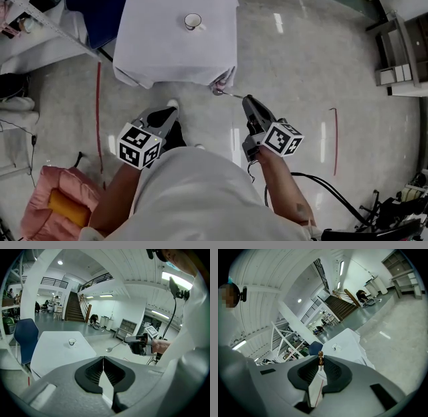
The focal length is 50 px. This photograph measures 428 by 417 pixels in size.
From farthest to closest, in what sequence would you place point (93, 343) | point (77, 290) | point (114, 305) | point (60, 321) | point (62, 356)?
point (77, 290), point (114, 305), point (60, 321), point (93, 343), point (62, 356)

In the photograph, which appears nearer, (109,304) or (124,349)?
(124,349)

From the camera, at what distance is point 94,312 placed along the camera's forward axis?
4644 mm

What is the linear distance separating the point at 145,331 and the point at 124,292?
143.31 inches

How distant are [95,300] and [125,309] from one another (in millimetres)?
3314

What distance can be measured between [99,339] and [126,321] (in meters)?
2.00

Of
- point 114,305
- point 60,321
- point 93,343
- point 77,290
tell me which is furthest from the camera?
point 77,290

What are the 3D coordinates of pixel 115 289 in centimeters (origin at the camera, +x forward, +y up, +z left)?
(245.2, 270.7, -68.6)

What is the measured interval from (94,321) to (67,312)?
176.9cm

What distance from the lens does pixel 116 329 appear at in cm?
328.8

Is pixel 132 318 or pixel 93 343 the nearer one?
pixel 93 343

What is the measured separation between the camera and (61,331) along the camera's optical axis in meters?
0.64

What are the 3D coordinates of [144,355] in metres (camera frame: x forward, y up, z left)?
(0.200, -0.116, -0.204)

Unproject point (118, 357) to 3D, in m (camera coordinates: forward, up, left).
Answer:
(1.603, -0.863, -0.492)

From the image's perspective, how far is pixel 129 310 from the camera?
2.80m

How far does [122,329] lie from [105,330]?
100.7 cm

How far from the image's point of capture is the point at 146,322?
433.8cm

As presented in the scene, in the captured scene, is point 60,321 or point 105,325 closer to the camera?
point 60,321

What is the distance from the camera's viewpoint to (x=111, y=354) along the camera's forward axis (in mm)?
1654

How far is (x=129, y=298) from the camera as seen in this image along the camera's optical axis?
2585mm

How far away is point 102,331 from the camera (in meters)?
2.73

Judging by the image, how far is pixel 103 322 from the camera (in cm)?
367.0

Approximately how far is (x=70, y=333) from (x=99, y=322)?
3152mm
